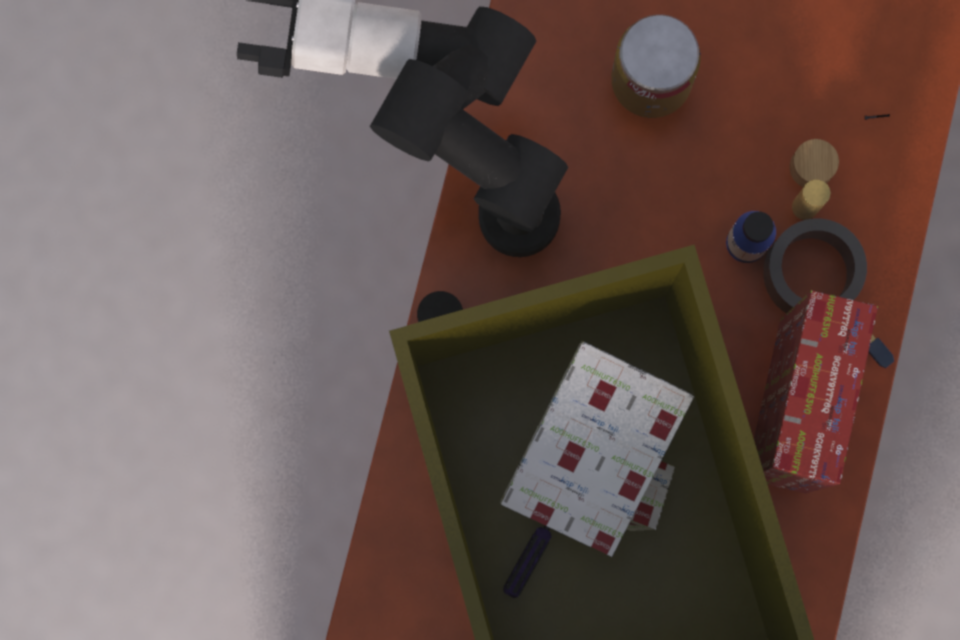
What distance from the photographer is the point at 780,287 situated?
1.96 meters

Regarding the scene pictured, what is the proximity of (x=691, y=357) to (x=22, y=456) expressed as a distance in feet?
3.64

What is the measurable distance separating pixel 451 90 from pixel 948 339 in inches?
44.93

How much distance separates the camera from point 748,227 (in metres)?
1.91

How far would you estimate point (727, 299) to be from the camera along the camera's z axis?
6.570 feet

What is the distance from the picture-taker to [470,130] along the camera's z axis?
1.77 metres

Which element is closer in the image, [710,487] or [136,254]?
[710,487]

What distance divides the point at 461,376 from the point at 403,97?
0.37 m

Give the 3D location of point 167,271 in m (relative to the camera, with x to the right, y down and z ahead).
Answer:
(-0.439, -0.068, 2.658)

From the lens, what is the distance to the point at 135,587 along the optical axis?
2.60 meters

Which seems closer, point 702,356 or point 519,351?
point 702,356

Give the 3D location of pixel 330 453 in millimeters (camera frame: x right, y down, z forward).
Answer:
(-207, 185, 2620)

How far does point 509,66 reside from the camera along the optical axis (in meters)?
1.80

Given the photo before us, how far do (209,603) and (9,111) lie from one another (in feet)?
2.48

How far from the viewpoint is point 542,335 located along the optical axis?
2.00m

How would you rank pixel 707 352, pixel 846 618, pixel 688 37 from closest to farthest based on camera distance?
pixel 707 352 → pixel 688 37 → pixel 846 618

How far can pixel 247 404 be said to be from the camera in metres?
2.63
